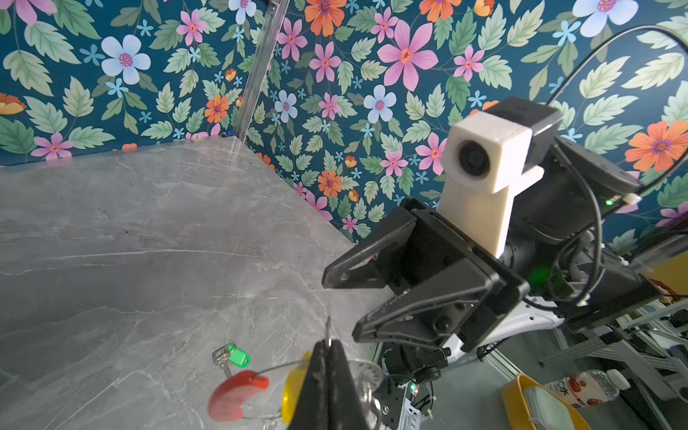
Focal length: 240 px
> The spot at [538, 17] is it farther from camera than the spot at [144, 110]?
No
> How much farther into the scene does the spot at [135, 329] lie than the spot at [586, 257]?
6.1in
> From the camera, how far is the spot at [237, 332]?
16.7in
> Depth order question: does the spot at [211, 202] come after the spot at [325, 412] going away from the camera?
Yes
